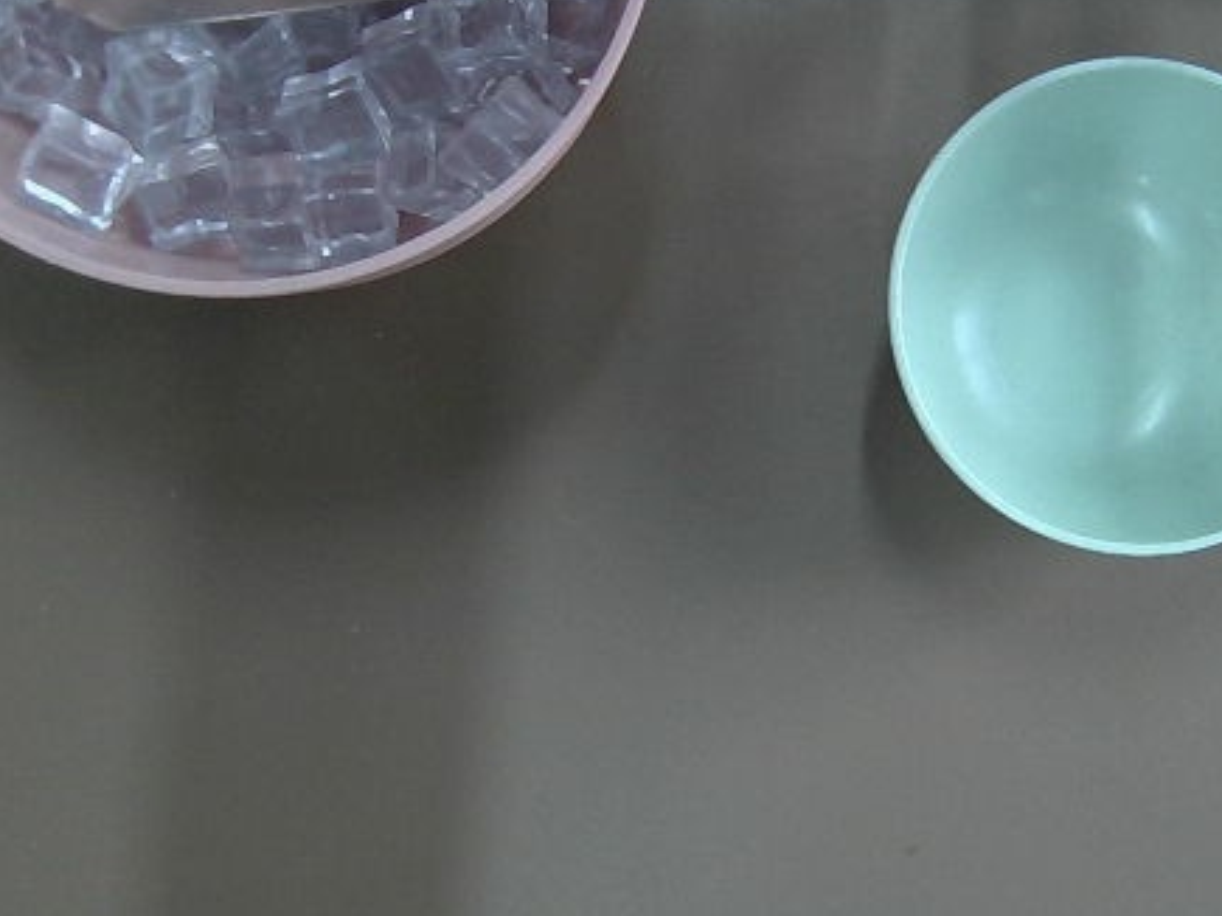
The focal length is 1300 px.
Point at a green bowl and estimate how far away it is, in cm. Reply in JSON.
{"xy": [1133, 313], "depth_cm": 39.7}
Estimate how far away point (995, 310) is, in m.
0.395
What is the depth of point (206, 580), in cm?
38.2
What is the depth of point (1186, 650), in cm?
40.0
